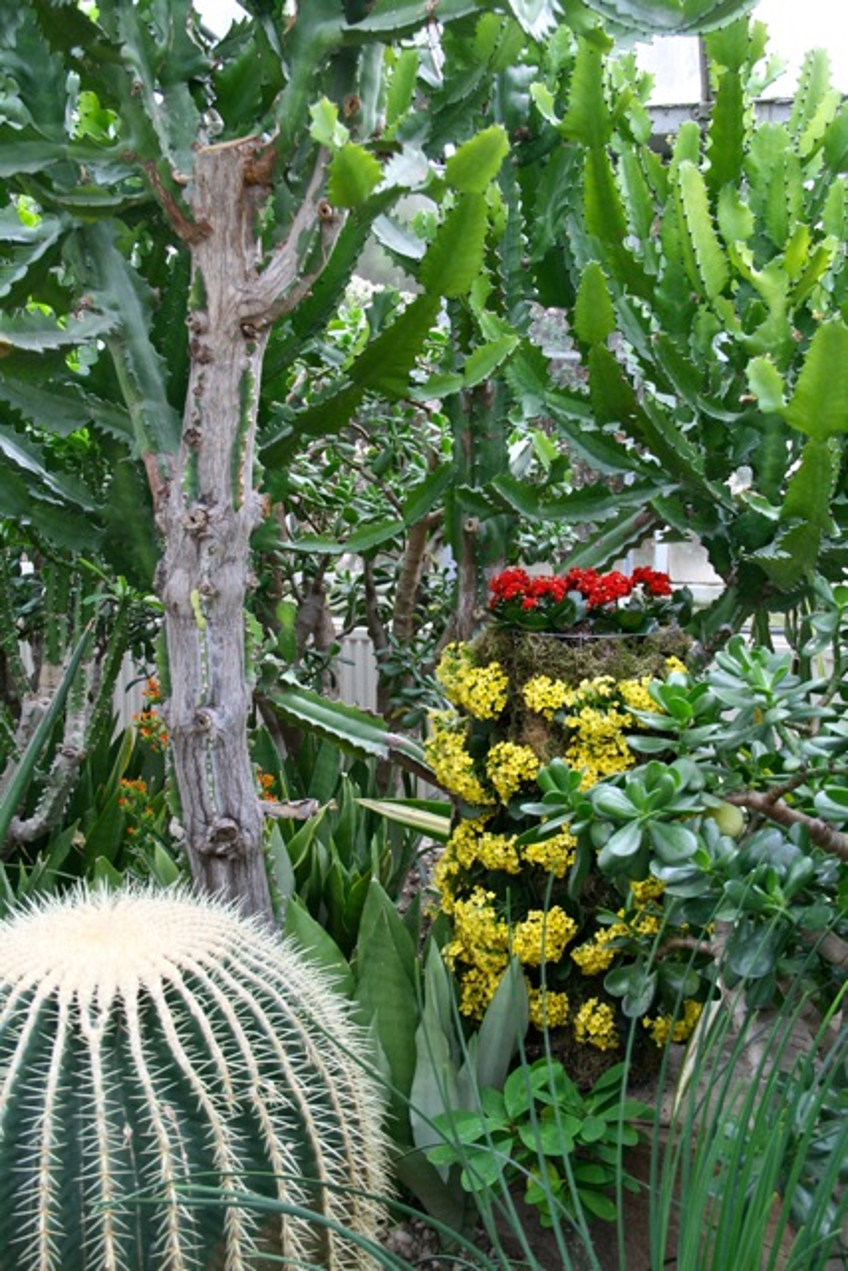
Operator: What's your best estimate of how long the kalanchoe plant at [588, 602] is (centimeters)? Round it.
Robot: It measures roughly 38 cm.
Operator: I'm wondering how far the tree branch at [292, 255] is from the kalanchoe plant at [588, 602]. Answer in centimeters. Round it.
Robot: Looks like 86 cm.
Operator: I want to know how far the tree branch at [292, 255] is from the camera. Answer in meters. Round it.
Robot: 3.29 m, roughly.
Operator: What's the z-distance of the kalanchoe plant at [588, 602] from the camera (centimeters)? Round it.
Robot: Approximately 355 cm.
